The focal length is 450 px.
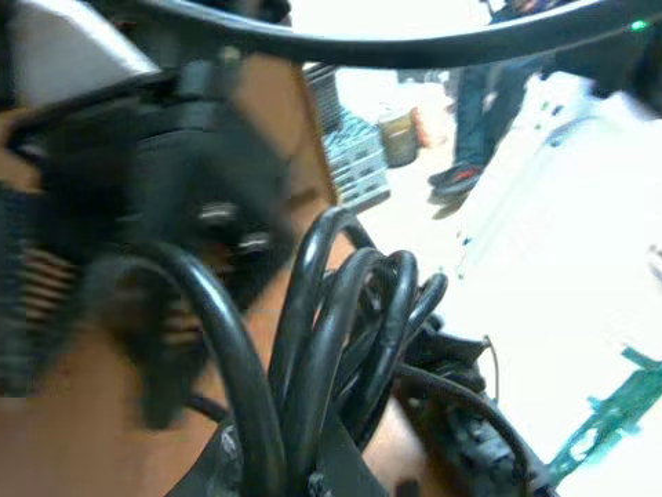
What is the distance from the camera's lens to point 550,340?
1.507m

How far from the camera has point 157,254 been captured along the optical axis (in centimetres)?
8.9

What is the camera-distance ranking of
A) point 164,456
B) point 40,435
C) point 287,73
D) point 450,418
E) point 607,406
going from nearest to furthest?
point 450,418
point 164,456
point 40,435
point 287,73
point 607,406

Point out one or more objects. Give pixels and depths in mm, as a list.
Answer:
- grey crate (353,158): 2084 mm

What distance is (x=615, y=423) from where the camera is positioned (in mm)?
1272

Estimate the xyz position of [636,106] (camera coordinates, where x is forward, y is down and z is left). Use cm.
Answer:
(30.4, -9.1, -19.5)

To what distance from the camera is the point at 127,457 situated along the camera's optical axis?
54.3 centimetres

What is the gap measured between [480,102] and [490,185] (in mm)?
1859

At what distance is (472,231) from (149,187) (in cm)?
27.4

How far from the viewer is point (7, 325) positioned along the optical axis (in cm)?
15.4

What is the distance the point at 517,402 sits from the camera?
1.384 meters

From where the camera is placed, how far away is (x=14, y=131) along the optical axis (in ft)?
0.527

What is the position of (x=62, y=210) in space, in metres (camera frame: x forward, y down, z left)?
(0.178, -0.016, 0.113)

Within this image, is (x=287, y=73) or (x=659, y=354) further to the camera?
(x=659, y=354)

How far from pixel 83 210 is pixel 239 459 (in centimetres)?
16.3

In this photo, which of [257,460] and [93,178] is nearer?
[257,460]

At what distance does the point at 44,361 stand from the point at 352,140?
1.992 meters

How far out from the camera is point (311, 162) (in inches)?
34.69
